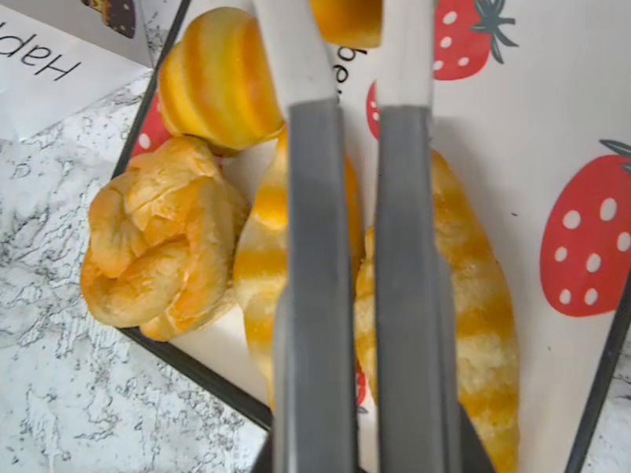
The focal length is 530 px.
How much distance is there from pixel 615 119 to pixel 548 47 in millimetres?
44

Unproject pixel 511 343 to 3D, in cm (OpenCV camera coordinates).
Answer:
(7.6, 3.8, 20.6)

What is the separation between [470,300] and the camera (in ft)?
0.654

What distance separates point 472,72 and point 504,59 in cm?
1.6

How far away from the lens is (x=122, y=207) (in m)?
0.268

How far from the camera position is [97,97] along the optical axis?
337mm

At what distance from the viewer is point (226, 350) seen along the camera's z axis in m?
0.289

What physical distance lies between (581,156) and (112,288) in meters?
0.218

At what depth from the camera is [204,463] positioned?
0.303 meters

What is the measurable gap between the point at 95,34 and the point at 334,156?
0.895 feet

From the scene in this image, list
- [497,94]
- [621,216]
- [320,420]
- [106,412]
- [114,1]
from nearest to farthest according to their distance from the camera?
[320,420]
[621,216]
[497,94]
[114,1]
[106,412]

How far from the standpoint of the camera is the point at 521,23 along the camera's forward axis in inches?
9.04

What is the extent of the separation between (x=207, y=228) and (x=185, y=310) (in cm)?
3.7

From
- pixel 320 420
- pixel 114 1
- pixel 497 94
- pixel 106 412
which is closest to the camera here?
pixel 320 420

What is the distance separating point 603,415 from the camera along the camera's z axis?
0.220 meters

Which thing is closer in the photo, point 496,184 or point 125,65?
point 496,184

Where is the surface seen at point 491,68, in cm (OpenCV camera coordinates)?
(8.5, -7.6, 23.6)

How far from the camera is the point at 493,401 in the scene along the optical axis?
0.667 feet

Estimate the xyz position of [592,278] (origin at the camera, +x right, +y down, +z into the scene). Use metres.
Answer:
(0.116, 0.016, 0.215)

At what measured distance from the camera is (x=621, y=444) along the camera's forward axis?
0.714ft

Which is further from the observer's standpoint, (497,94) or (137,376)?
(137,376)

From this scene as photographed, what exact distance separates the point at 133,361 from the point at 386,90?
0.291 m
